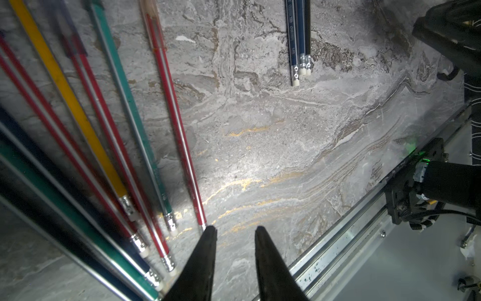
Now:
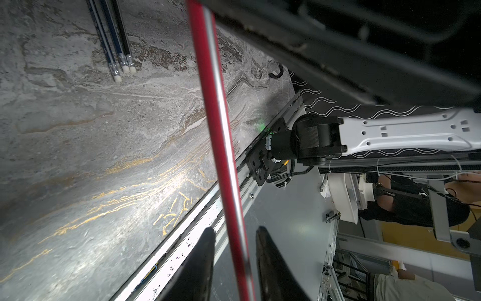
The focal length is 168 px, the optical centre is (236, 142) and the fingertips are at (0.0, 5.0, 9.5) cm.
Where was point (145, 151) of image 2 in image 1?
[300, 164]
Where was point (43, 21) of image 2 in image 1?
[251, 21]
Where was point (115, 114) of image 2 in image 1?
[285, 122]
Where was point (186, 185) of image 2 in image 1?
[325, 207]
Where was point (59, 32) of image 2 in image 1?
[259, 33]
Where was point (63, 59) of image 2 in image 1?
[258, 62]
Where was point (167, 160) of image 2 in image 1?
[315, 176]
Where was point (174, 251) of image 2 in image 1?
[303, 272]
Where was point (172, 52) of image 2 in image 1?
[342, 48]
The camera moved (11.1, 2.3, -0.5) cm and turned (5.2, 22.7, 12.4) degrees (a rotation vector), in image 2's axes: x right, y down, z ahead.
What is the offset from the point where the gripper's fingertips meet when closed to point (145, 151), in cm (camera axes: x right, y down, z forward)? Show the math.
Match in image 1: (300, 164)
Lens distortion: small
Corrected for the turn = (300, 164) rotated by (-5.2, -22.7, -12.4) degrees = (236, 171)
Disparity in x = 236 - 145 = 91 px
Pixels from centre = 236 - 236 = 0 px
Depth = (focal length × move right - pixels from centre × move ahead) / disparity = (168 × 11.1 - 0 × (-0.5)) / 91 = (1864.8 - 0) / 91 = 1864.8 / 91 = 20.5 cm
Right of the camera = (x - centre x) × depth / focal length = (145 - 236) × 20.5 / 168 = -11.1 cm
Down from the camera = (y - centre y) × depth / focal length = (151 - 142) × 20.5 / 168 = 1.1 cm
Offset = (right, down, depth) - fingertips = (-11.1, 1.1, 20.5) - (0.0, 5.0, 9.5) = (-11.1, -3.9, 11.0) cm
Between the fingers? no
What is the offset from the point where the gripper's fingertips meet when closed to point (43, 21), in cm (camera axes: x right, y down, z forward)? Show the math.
Match in image 1: (251, 21)
Lens distortion: small
Corrected for the turn = (251, 21) rotated by (-5.2, -22.7, -12.4) degrees = (158, 42)
Disparity in x = 158 - 43 = 115 px
Pixels from centre = 158 - 236 = -78 px
Depth = (focal length × move right - pixels from centre × move ahead) / disparity = (168 × 11.1 - (-78) × (-0.5)) / 115 = (1864.8 - 39) / 115 = 1825.8 / 115 = 15.9 cm
Right of the camera ≈ -18.4 cm
Down from the camera ≈ -10.8 cm
Offset = (right, down, depth) - fingertips = (-18.4, -10.8, 15.9) - (0.0, 5.0, 9.5) = (-18.4, -15.8, 6.4) cm
Between the fingers? no
